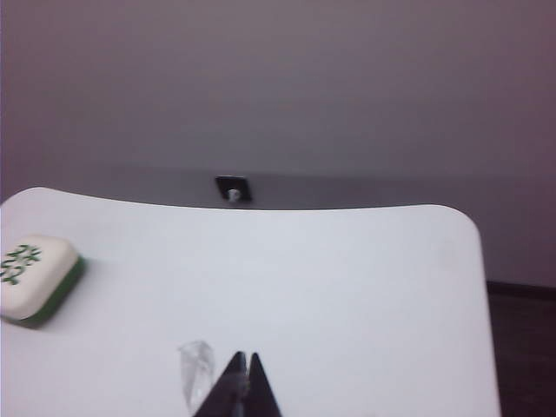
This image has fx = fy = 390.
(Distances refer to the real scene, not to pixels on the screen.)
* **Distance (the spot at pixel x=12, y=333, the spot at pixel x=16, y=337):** 0.4 inches
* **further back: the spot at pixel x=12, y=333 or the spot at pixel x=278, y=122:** the spot at pixel x=278, y=122
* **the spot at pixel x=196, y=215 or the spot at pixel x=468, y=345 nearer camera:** the spot at pixel x=468, y=345
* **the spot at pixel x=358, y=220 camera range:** 20.6 inches
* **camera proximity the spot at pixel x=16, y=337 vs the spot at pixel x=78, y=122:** the spot at pixel x=16, y=337
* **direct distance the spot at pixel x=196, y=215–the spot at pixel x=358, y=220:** 9.1 inches
